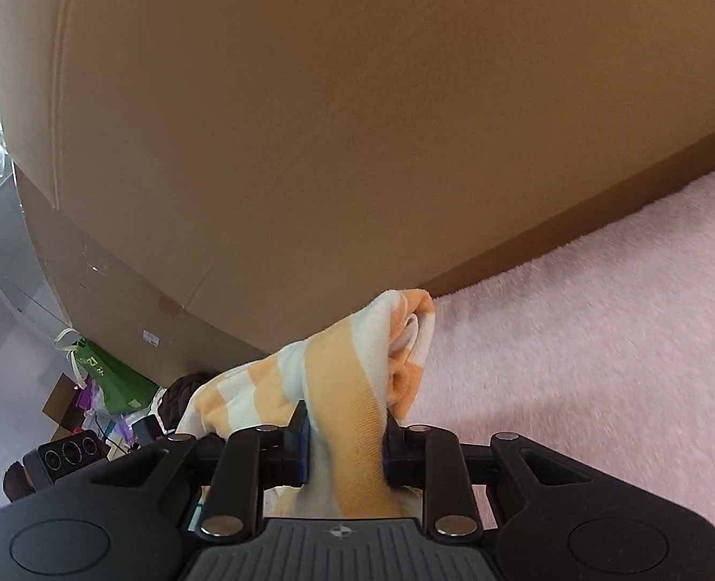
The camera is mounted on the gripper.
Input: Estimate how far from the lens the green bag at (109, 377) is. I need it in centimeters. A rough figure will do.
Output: 112 cm
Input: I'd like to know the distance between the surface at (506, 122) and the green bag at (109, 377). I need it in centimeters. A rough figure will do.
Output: 135 cm
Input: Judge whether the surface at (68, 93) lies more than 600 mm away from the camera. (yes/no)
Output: no
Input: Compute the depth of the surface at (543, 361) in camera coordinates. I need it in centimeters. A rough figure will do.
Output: 20 cm
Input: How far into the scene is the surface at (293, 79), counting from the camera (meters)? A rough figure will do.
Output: 0.20 m
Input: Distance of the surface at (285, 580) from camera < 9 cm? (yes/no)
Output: yes
